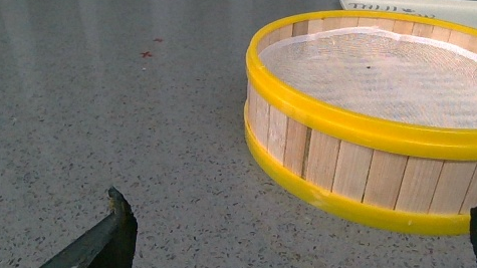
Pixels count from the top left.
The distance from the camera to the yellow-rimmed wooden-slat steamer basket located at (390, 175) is 20.6 centimeters.
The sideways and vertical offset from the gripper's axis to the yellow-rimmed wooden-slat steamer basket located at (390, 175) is 5.6 centimeters right and 5.1 centimeters down.
